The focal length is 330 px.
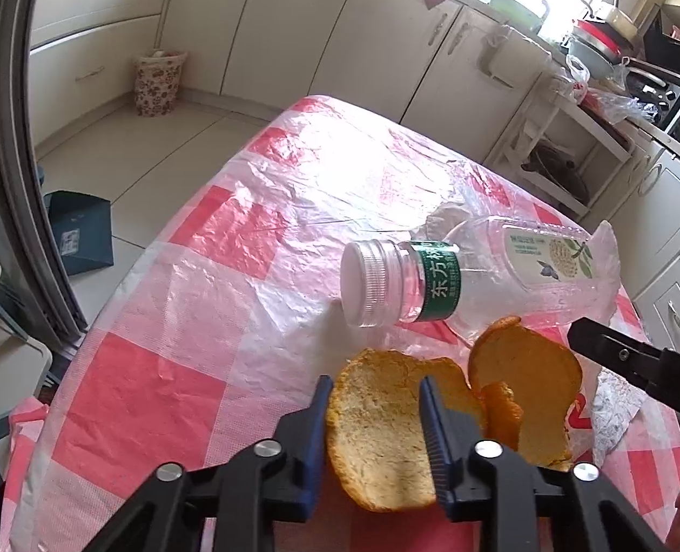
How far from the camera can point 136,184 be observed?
31.34 inches

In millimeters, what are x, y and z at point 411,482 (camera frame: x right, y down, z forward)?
(23, 71, 97)

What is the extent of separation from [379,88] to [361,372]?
1.212m

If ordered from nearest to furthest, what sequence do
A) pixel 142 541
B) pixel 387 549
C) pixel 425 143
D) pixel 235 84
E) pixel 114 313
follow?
1. pixel 142 541
2. pixel 387 549
3. pixel 114 313
4. pixel 425 143
5. pixel 235 84

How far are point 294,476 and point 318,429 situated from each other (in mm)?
18

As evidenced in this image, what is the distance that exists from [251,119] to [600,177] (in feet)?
4.540

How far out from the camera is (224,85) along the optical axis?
1.148m

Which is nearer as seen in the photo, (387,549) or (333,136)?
(387,549)

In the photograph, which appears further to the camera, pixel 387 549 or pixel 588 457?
pixel 588 457

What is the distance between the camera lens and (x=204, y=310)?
5.29 inches

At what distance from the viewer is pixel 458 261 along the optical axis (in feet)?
0.472

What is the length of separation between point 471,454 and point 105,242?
813 mm

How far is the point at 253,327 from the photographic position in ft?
0.453

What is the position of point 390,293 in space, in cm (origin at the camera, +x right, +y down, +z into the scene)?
(2.1, 0.7, 13.6)

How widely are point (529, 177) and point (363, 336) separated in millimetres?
1051

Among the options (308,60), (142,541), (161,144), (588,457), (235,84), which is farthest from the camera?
(235,84)

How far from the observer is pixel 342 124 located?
12.92 inches

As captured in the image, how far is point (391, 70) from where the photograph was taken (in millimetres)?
1026

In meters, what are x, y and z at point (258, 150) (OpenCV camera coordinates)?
(-0.064, -0.096, 0.237)

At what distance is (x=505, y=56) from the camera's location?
0.799 meters

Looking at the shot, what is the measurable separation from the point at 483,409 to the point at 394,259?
7.3cm

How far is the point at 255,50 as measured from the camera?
1.035 meters

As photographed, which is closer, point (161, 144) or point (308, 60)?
point (161, 144)
